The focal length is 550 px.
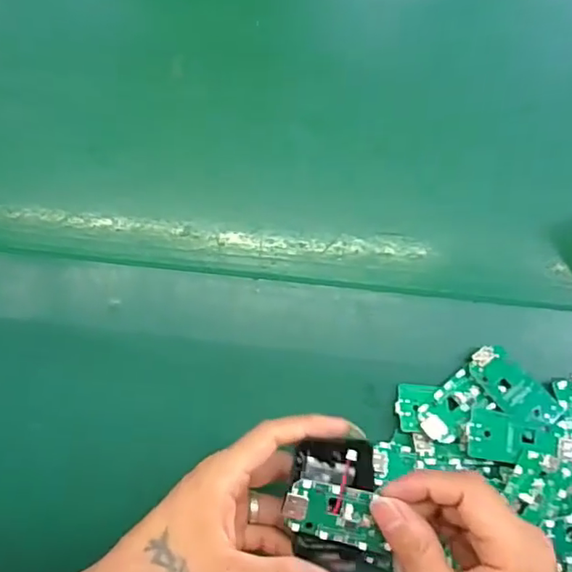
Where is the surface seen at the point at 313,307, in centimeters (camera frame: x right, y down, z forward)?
(1.6, 1.6, 40.0)

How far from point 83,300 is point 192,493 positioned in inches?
7.00

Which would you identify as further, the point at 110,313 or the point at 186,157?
the point at 186,157

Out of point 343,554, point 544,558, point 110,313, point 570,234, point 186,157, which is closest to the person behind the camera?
point 544,558

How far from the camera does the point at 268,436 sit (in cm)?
29.6

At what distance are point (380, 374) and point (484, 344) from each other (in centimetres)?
7.1

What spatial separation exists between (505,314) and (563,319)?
0.135 feet

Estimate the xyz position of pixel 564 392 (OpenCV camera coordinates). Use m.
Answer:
(0.178, 0.072, 0.402)

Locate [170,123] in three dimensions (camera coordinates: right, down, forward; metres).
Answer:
(-0.112, -0.151, 0.513)

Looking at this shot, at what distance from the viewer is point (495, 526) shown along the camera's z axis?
0.892 ft

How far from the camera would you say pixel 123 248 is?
39.6 centimetres

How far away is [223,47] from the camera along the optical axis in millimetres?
515

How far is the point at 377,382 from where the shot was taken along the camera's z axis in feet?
1.306

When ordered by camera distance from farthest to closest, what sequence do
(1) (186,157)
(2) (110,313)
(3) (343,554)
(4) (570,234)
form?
1. (1) (186,157)
2. (4) (570,234)
3. (2) (110,313)
4. (3) (343,554)

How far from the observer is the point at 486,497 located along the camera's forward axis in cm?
27.8

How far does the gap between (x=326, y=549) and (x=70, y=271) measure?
254 mm

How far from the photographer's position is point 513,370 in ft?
1.327

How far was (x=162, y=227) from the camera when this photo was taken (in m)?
0.405

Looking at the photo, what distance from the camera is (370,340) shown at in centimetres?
40.2

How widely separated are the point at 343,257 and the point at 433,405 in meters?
0.119

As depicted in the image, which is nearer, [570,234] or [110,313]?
[110,313]

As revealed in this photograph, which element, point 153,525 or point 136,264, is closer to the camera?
point 153,525

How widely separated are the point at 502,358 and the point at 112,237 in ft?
0.937
